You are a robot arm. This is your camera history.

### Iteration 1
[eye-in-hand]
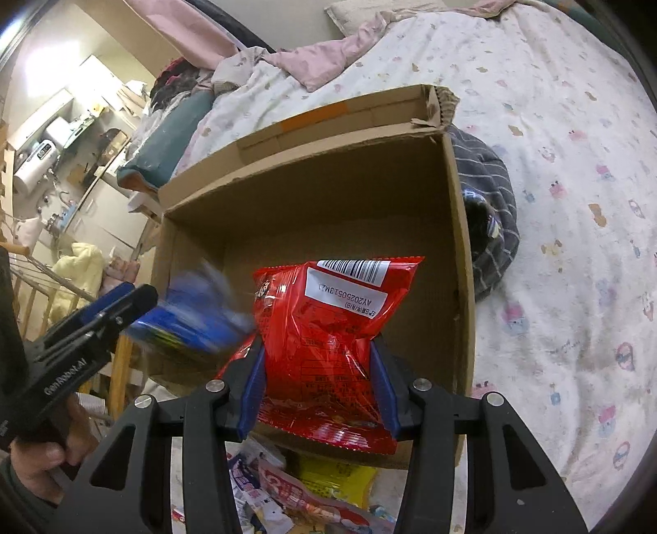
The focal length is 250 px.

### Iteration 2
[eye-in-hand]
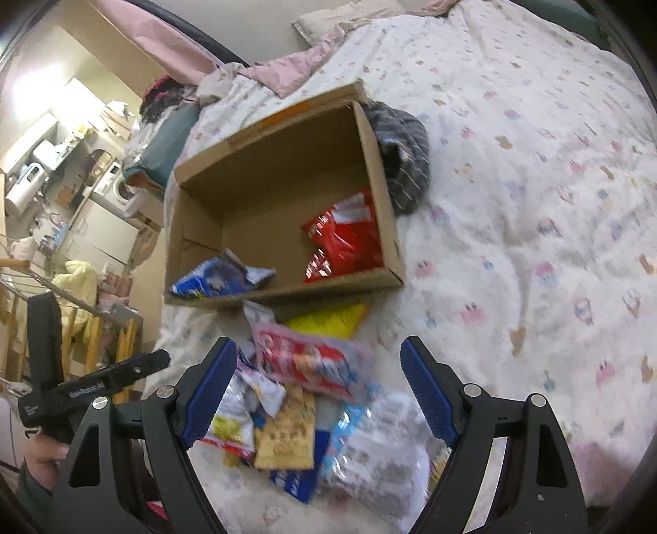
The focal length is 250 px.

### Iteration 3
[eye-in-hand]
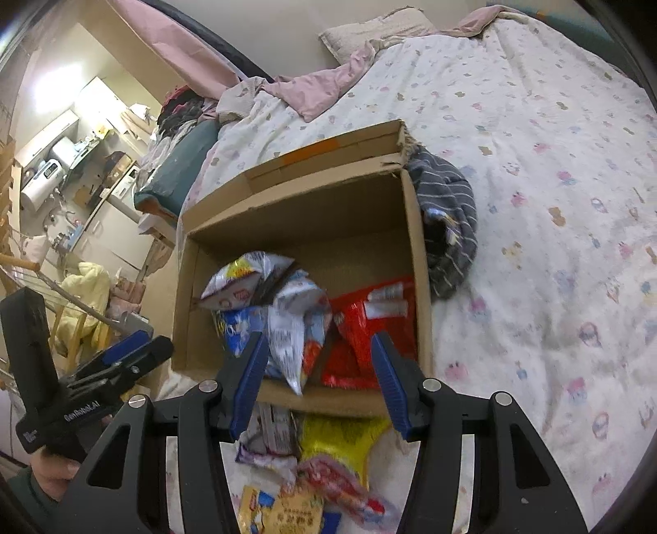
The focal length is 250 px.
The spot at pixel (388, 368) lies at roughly 8.9 cm from the camera.
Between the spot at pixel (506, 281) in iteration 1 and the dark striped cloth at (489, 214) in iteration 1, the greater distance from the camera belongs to the spot at pixel (506, 281) in iteration 1.
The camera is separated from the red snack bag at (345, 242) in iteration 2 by 25.5 cm.
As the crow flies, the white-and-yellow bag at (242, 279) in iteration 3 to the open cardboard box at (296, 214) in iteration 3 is 8.7 cm.
